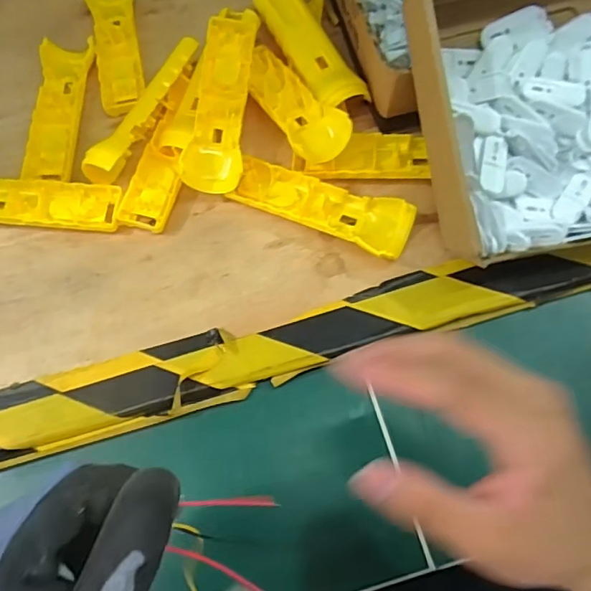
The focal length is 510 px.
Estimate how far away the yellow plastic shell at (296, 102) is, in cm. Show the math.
Edges: (251, 64), (347, 144)
Real size ≈ 11.0 cm
Size in pixels = sqrt((347 - 251)^2 + (144 - 64)^2) = 125 px
Depth = focal length * real size / size in pixels = 510 * 11.0 / 125 = 44.9 cm
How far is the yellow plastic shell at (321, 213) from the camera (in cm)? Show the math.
Edges: (242, 171), (409, 235)
Real size ≈ 15.1 cm
Size in pixels = sqrt((409 - 242)^2 + (235 - 171)^2) = 179 px
Depth = focal length * real size / size in pixels = 510 * 15.1 / 179 = 43.0 cm
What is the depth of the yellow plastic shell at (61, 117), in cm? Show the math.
Edges: (89, 37), (67, 181)
Real size ≈ 13.9 cm
Size in pixels = sqrt((89 - 67)^2 + (181 - 37)^2) = 146 px
Depth = focal length * real size / size in pixels = 510 * 13.9 / 146 = 48.6 cm
